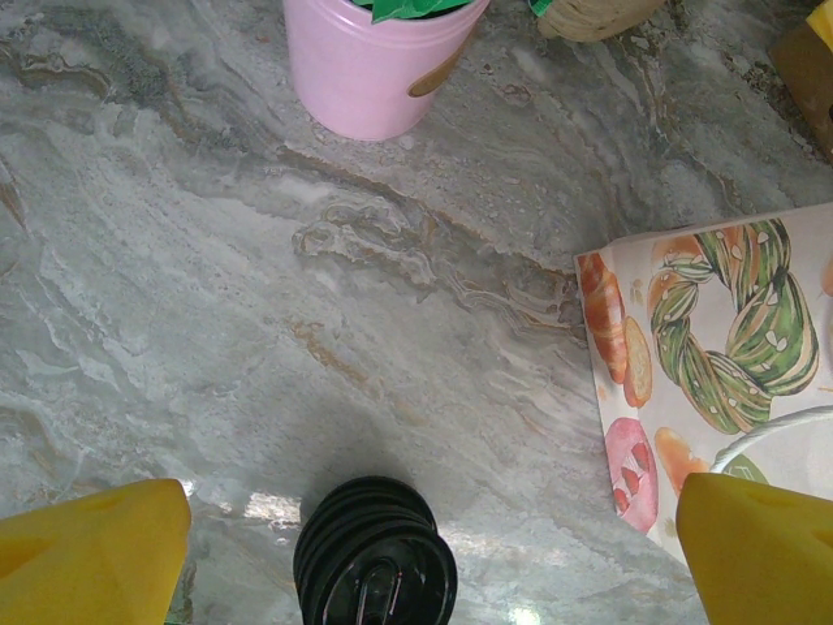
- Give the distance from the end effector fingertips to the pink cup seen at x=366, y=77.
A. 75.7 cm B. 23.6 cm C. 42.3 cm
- B
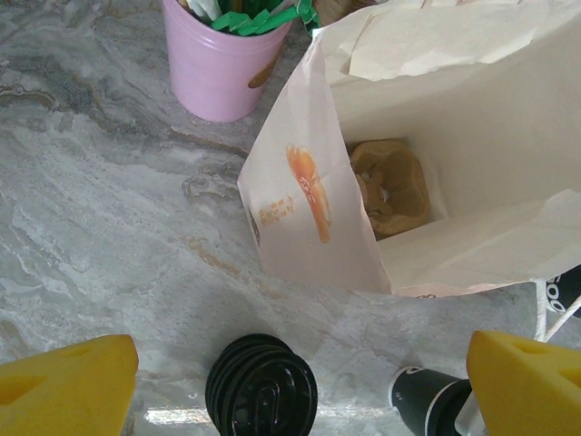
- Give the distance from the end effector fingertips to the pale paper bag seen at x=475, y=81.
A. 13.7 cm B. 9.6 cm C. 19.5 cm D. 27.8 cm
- D
